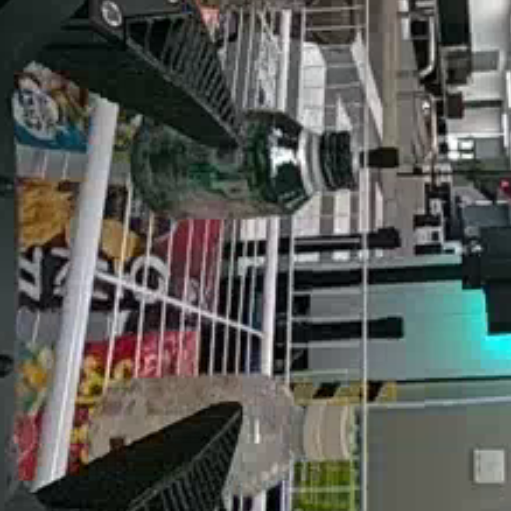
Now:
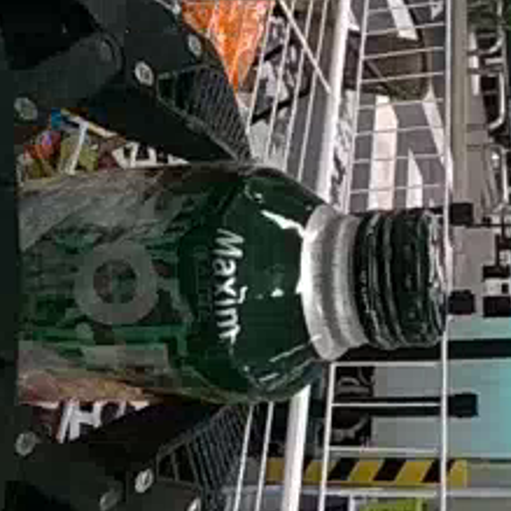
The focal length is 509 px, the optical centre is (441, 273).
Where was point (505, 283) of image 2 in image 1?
[435, 231]
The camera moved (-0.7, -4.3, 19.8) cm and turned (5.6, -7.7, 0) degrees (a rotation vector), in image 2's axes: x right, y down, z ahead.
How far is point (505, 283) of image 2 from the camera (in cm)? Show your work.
Match in image 1: (435, 231)
Lens distortion: small
Without the rotation = (435, 231) rotated by (-5.6, 7.7, 0) degrees = (504, 281)
Disparity in y = 281 − 283 = -2 px, too small to triangulate
Estimated depth ≈ 889.9 cm
